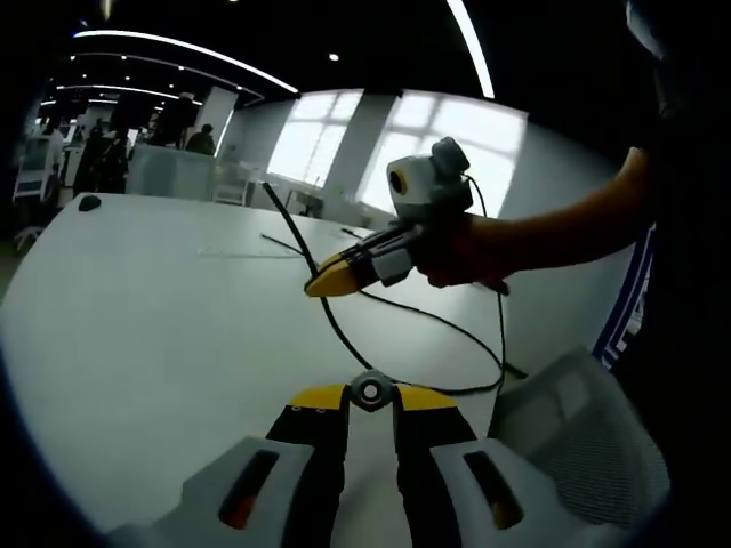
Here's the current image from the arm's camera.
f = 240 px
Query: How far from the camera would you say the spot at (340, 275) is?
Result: 207 mm
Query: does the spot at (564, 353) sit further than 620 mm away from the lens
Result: No
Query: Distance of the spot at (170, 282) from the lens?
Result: 287 mm
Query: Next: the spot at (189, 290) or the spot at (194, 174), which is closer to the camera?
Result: The spot at (189, 290)
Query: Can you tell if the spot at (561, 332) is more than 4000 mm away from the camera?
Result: No
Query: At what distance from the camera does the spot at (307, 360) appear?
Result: 286 mm
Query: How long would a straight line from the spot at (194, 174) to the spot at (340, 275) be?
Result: 1061 mm
